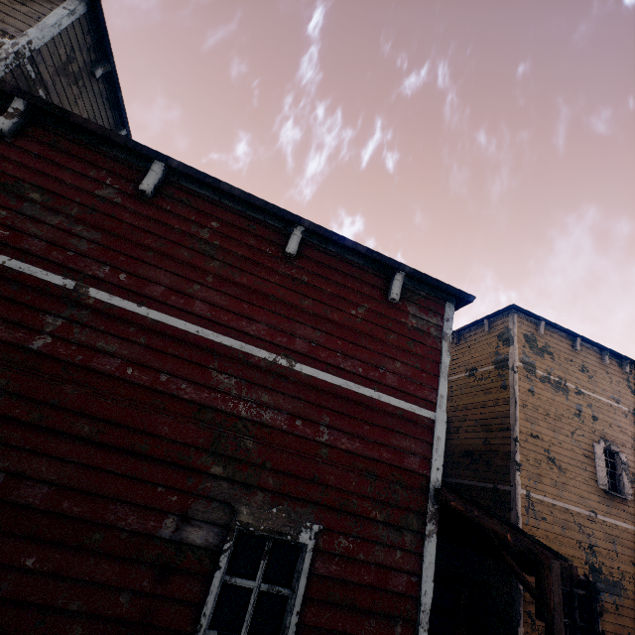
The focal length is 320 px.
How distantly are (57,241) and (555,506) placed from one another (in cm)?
1327

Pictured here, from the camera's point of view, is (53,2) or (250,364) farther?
(53,2)

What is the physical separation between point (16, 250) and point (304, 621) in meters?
5.11

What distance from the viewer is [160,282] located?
4008 millimetres

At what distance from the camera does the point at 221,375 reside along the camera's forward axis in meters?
3.86

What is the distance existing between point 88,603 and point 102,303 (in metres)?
2.89

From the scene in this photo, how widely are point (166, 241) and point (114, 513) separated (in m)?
3.14

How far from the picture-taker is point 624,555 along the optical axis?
9.58 metres

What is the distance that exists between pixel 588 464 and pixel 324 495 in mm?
11338

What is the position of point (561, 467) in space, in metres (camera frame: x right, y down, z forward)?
(7.64, 4.71, 9.95)

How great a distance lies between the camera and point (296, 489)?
367 centimetres

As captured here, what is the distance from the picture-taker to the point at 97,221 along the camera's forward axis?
4.03m

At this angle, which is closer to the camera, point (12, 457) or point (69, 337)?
point (12, 457)

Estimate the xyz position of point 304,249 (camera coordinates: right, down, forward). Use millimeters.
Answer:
(-207, -1049, 4902)

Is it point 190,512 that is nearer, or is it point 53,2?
point 190,512

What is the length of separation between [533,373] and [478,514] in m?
8.78

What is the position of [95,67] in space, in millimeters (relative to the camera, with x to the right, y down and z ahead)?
(-5146, -5790, 7367)

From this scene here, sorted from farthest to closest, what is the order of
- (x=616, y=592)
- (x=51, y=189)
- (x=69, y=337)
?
(x=616, y=592)
(x=51, y=189)
(x=69, y=337)

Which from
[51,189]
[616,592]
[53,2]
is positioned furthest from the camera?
[616,592]

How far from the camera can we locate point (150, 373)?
3619 millimetres

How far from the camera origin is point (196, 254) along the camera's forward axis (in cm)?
432

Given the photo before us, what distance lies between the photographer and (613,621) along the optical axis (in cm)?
868

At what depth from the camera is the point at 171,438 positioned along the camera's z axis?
345 centimetres
